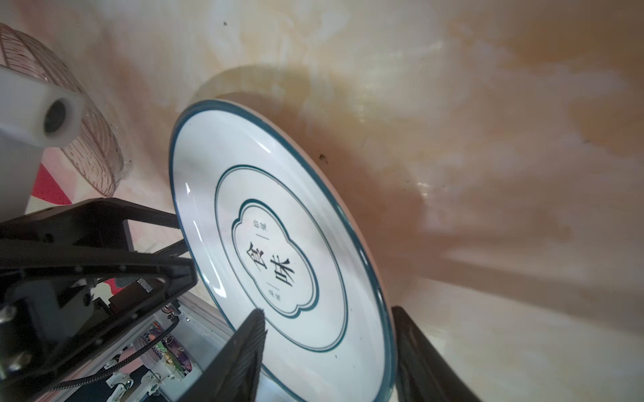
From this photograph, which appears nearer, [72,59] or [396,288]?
[396,288]

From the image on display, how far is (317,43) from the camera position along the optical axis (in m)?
0.078

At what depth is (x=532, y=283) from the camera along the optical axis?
0.080 m

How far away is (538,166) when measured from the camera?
6.4cm

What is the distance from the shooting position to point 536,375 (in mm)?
98

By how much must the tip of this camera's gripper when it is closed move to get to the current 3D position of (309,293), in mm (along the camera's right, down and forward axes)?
(-8, 3, 31)

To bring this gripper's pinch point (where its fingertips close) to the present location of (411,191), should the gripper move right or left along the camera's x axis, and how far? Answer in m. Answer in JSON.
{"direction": "right", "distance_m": 0.034}

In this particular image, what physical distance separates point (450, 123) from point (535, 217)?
3.8 centimetres

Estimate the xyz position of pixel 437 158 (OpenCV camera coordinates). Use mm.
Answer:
(38, -11, 76)

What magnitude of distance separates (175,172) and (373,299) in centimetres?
14.5

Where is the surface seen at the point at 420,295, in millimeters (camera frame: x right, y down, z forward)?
(46, 48, 110)

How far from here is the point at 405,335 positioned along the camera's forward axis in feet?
0.251

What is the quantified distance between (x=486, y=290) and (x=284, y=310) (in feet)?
0.375

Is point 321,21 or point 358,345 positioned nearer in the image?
point 321,21

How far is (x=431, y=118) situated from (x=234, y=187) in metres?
0.105

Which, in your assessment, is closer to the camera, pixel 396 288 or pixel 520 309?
pixel 520 309

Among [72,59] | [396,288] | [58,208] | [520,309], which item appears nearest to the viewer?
[520,309]

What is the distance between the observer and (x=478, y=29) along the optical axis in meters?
0.057

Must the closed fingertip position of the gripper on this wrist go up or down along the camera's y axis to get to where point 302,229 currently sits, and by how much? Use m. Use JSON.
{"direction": "up", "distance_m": 0.033}

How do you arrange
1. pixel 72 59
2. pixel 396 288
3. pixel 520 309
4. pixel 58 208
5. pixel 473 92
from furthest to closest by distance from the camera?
1. pixel 72 59
2. pixel 58 208
3. pixel 396 288
4. pixel 520 309
5. pixel 473 92

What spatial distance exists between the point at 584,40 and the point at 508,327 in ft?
0.318

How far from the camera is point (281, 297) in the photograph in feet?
0.481

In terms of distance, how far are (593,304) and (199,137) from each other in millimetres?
172

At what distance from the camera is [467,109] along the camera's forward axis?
6.6 centimetres

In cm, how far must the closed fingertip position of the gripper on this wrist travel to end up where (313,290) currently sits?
2.8

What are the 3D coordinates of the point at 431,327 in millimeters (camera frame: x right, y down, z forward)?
(55, 66, 116)

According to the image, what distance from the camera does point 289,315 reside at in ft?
0.480
